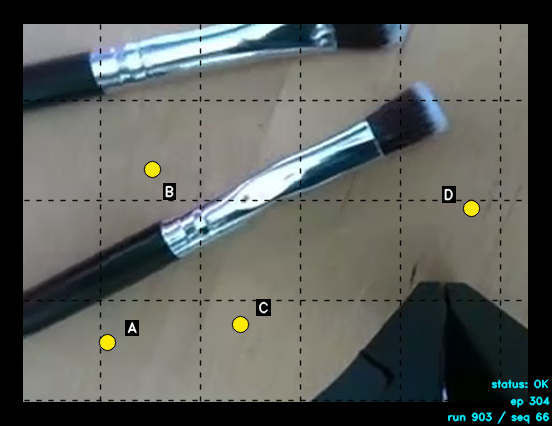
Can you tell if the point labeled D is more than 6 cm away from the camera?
yes
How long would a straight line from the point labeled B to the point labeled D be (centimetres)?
~5.6 cm
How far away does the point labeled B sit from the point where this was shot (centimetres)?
~10.6 cm
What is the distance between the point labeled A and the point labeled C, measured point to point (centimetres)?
~2.5 cm
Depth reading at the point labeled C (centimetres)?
~10.9 cm
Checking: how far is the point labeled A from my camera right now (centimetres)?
~11.4 cm
